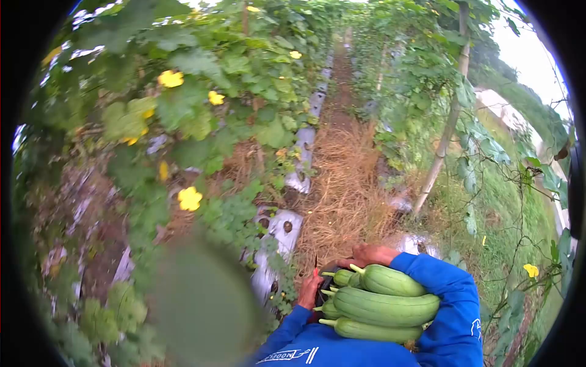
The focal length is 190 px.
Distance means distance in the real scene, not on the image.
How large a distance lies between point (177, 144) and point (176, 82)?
11.57 inches

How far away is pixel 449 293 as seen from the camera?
0.22 m

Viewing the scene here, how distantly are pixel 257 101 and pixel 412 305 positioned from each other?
4.230ft

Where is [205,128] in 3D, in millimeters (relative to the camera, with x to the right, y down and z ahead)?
(-280, -193, 499)

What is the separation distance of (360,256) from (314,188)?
146.7 centimetres

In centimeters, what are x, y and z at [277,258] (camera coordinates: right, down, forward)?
(-13.9, 48.4, 129.0)

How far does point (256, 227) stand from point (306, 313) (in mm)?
1044

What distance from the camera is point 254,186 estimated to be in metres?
1.30

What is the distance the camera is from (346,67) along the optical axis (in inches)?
253.82

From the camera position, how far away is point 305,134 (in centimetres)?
231.4

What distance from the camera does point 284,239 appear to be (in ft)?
4.76

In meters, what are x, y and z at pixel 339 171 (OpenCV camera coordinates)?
(0.452, -0.219, 1.971)

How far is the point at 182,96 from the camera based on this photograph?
33.7 centimetres

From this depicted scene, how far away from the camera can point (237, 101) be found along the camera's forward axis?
3.287ft

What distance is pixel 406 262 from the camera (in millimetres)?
342

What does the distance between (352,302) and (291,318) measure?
21.9cm

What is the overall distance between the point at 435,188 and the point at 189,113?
2.06 metres

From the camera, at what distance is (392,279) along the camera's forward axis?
0.32 m
